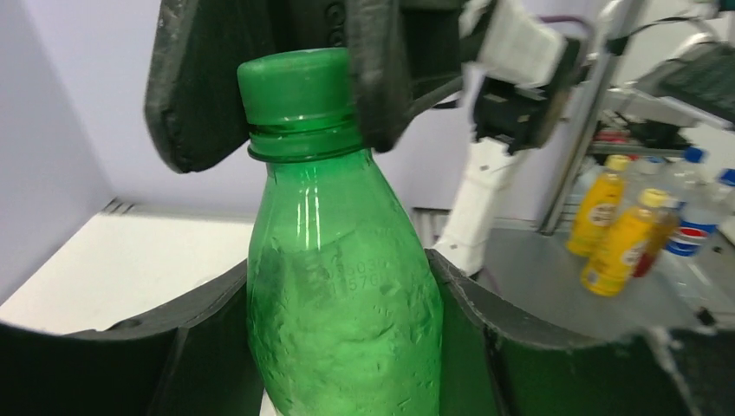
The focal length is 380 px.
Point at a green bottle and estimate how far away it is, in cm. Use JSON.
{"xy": [345, 309], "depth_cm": 8.7}
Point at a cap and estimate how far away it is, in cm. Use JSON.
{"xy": [619, 160], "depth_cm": 68.7}
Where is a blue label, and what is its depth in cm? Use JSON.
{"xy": [692, 233], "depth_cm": 66.7}
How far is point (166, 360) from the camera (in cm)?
6.2
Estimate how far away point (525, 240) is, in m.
0.821
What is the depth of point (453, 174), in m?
0.835
